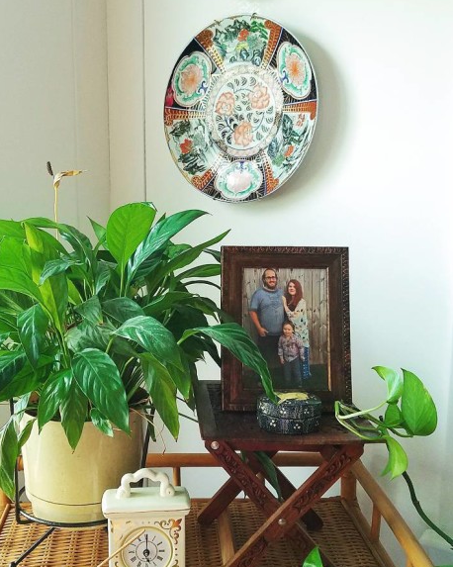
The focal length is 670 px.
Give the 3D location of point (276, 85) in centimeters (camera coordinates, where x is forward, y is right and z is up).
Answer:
(142, 10, 42)

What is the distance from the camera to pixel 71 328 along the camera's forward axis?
0.91 m

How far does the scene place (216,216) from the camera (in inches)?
60.0

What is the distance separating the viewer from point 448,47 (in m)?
1.31

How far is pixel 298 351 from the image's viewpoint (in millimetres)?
1006

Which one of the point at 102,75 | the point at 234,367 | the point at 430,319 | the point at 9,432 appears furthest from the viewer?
the point at 102,75

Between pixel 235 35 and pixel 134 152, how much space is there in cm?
36

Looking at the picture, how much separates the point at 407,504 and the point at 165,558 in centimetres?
69

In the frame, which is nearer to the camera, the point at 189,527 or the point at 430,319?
the point at 189,527

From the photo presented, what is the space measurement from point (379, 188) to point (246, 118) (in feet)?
1.05

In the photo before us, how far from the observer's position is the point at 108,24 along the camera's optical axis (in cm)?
160

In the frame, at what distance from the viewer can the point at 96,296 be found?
2.92 feet

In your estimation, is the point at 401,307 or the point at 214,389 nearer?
the point at 214,389

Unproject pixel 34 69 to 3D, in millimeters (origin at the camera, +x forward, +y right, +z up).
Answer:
(1403, -409, 453)

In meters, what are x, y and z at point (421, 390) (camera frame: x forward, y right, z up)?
(0.89, 0.26, -0.14)

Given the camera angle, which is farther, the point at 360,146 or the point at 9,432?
the point at 360,146

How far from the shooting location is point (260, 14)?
144 cm

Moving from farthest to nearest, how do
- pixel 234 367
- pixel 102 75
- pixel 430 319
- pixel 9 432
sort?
pixel 102 75 > pixel 430 319 > pixel 234 367 > pixel 9 432

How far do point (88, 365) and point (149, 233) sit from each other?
0.80 feet

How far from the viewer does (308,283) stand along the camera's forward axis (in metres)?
1.01

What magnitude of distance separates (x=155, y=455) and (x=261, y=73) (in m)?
0.82

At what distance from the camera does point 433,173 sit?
134 centimetres

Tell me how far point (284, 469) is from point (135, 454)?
0.63 meters
